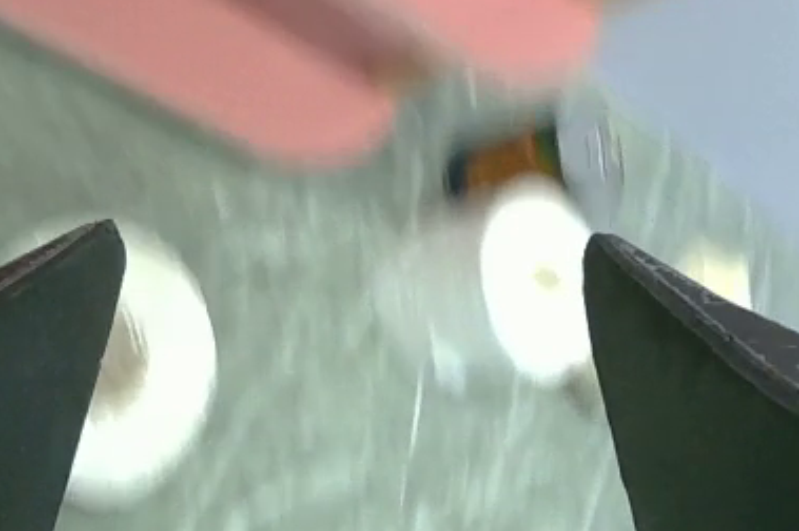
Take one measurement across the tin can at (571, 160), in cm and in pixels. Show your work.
Real size ≈ 9.8 cm
Opposite edges: (483, 141), (621, 171)
Size in the image = √((621 − 483)² + (171 − 141)²) = 141 px
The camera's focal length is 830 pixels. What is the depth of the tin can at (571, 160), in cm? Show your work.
Distance = focal length × real size / size in the image = 830 × 9.8 / 141 = 57.7 cm
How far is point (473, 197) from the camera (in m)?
0.59
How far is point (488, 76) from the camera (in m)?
0.38
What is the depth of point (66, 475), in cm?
12.8
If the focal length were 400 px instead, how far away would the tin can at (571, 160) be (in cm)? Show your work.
Distance = focal length × real size / size in the image = 400 × 9.8 / 141 = 27.8 cm
